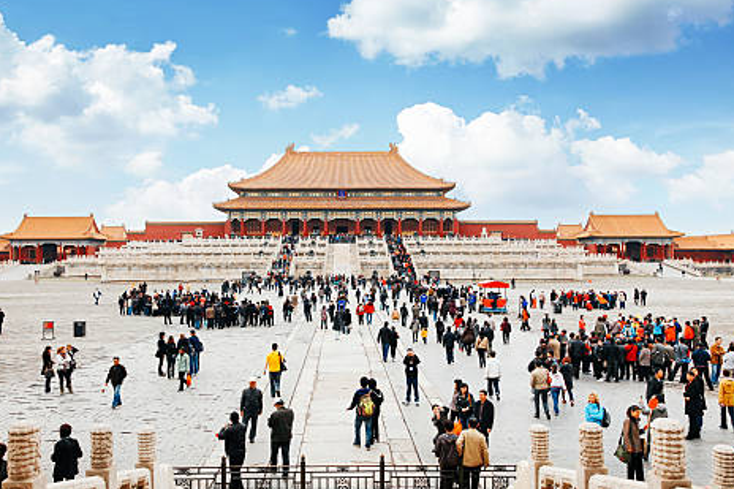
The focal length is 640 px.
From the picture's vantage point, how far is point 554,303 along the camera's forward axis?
30206 millimetres

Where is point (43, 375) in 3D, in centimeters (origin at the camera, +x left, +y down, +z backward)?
(709, 287, -1361)

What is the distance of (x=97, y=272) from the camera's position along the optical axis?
55.8 m

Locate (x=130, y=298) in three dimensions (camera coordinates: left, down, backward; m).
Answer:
(11.79, 2.68, -31.23)

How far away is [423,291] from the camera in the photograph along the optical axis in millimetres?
29596

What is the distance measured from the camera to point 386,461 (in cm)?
867

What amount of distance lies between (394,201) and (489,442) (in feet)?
203

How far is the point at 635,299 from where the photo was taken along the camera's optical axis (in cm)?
3270

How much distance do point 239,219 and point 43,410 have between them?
60.2 meters

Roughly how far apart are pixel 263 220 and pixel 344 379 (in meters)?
57.9

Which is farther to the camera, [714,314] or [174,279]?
[174,279]

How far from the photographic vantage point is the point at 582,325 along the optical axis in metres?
17.8

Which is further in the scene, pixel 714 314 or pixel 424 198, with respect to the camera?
pixel 424 198

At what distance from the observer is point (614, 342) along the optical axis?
14.6 meters

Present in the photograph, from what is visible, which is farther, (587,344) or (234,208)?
(234,208)

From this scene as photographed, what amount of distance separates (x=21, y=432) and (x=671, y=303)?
3363 centimetres

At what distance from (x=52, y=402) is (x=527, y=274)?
4104 cm

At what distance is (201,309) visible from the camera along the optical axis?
969 inches

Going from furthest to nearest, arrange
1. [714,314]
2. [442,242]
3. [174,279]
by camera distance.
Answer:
[442,242] → [174,279] → [714,314]

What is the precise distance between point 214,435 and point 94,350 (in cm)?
997

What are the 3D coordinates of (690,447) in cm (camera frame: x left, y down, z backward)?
(-476, 299, -951)

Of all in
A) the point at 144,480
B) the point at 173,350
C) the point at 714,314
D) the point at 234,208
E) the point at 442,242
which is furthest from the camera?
the point at 234,208

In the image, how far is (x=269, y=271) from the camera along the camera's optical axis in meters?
44.9
